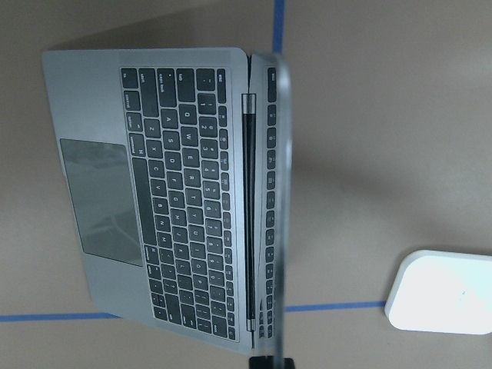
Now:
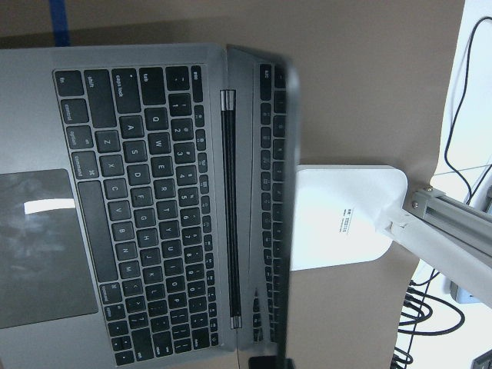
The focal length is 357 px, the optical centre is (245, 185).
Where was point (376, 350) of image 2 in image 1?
out of view
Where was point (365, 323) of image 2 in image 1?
out of view
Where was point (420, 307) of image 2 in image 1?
out of view
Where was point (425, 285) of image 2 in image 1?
out of view
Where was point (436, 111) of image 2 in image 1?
out of view
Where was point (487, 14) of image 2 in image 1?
out of view
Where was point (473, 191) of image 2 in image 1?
out of view
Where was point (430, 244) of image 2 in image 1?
out of view
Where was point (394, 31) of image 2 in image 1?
out of view
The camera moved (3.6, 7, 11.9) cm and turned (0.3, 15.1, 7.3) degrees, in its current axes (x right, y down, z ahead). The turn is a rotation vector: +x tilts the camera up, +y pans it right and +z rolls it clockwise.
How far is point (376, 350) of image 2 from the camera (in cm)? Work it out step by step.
Same point in image 1: out of view, so can't triangulate
Depth ~ 54.3 cm
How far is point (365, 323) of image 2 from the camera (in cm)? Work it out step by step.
Same point in image 1: out of view, so can't triangulate
Depth ~ 51.0 cm
